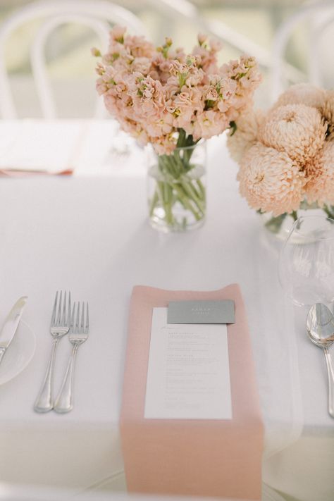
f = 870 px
Does a 66 millimetres opening suffice to grasp the white menu card at <187, 371> across its width? Return a boolean. Answer: False
Tell me the actual length of the grey place card at <201, 312>. A rough figure will do. Answer: 88 millimetres.
Looking at this photo, what's the depth of the clear glass vase at <177, 188>? A rough figure will do. Answer: 1276 millimetres.
I'd like to know the distance between the flower arrangement at <174, 106> and the silver fork at <56, 335>. A rough figure will do. Answer: 332 millimetres.
Is the clear glass vase at <177, 188>'s width under 100 millimetres? Return a boolean. Answer: True
width of the flower arrangement at <174, 106>? A rough figure will do. Answer: 252 millimetres.
